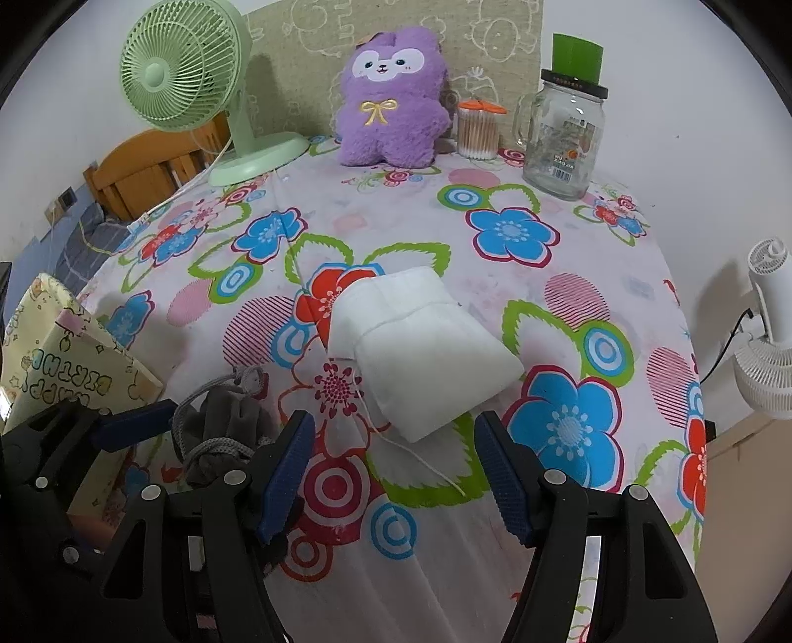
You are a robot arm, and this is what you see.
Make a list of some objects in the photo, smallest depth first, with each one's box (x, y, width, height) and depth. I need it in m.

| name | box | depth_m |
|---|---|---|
| white fabric pouch | [328, 267, 196, 175] | 0.141 |
| glass jar | [513, 69, 94, 131] | 0.225 |
| purple plush toy | [336, 26, 114, 142] | 0.271 |
| cotton swab container | [457, 99, 50, 61] | 0.284 |

